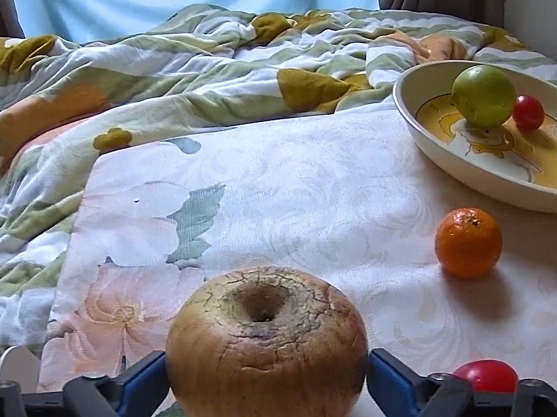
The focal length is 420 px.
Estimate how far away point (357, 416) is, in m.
0.161
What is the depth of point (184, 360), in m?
0.121
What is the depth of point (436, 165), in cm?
26.5
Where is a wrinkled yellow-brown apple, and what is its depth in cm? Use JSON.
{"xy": [266, 359], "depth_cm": 11.3}
